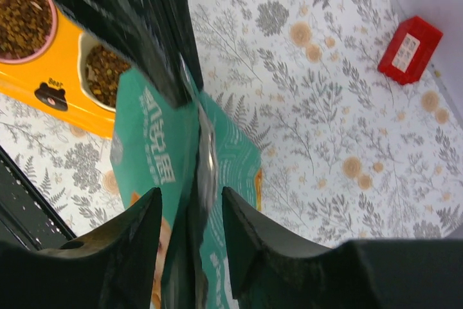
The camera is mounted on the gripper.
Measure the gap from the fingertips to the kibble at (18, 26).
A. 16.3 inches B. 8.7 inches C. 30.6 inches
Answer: A. 16.3 inches
